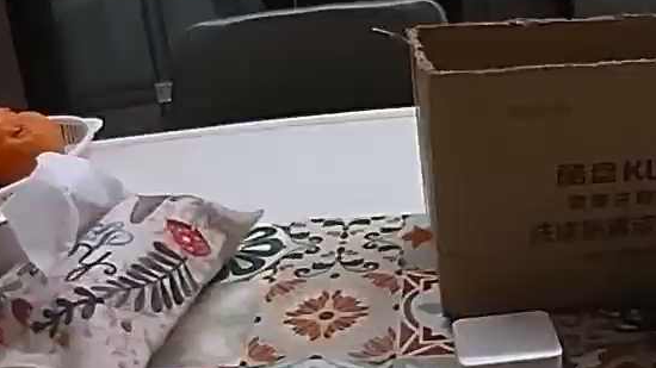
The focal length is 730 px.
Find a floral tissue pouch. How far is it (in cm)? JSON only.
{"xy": [84, 323], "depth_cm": 37.7}
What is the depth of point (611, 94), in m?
0.365
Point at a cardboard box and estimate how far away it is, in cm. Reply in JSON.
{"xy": [620, 156], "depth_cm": 38.1}
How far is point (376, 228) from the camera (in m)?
0.564
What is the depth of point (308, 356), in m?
0.418
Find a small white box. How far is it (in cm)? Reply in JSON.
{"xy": [508, 355], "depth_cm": 36.5}
